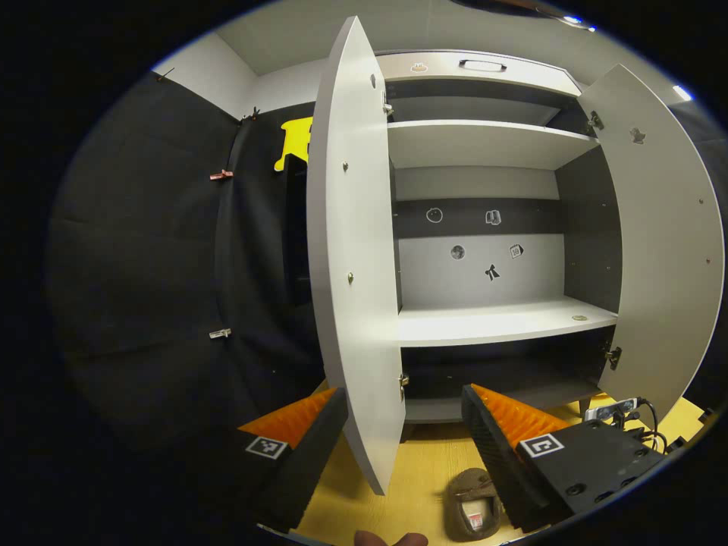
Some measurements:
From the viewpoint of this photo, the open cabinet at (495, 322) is 17 in away.
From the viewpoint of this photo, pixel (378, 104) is 12 in away.
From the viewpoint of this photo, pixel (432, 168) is 24 in away.
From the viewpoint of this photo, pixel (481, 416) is 4 in away.
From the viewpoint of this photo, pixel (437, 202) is 24 in away.
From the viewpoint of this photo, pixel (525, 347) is 22 in away.
